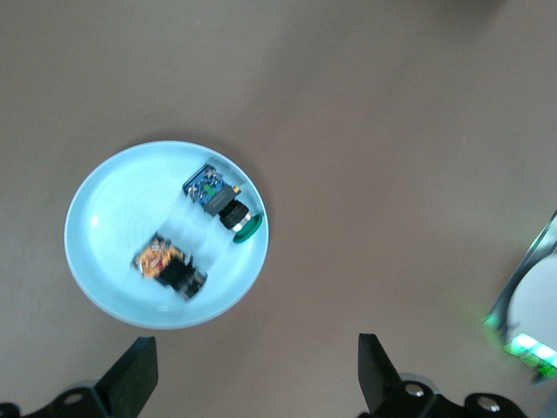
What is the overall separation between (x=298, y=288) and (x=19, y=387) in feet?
0.959

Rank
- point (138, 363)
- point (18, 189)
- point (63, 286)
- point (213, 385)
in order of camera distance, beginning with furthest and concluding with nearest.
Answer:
point (213, 385) > point (63, 286) > point (18, 189) > point (138, 363)

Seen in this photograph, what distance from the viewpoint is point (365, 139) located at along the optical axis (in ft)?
1.243

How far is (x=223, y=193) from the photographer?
1.036 feet

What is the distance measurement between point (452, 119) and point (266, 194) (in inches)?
9.69

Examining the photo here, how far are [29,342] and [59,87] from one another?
23.7cm

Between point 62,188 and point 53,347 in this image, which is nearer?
point 62,188

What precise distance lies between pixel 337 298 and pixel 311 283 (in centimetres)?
4.3

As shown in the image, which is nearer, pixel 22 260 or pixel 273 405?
pixel 22 260

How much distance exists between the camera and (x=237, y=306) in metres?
0.377

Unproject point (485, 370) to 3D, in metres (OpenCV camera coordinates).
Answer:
(0.326, 0.254, 0.527)

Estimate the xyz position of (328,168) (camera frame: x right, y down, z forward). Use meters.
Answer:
(0.055, -0.044, 0.374)

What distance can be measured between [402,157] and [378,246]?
11.0 cm

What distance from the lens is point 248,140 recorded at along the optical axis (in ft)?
1.119

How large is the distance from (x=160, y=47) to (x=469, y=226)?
0.425m

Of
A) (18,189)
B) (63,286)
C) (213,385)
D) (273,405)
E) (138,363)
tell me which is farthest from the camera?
(273,405)

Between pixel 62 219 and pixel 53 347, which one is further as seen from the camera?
pixel 53 347

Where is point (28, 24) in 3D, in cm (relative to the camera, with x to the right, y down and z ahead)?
(-19.6, -14.5, 27.0)

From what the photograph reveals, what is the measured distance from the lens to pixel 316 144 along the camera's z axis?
1.192 feet

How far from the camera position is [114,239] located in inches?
12.74

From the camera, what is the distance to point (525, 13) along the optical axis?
0.405 metres

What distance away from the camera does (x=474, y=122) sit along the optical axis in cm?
41.8

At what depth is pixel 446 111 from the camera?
0.403 meters
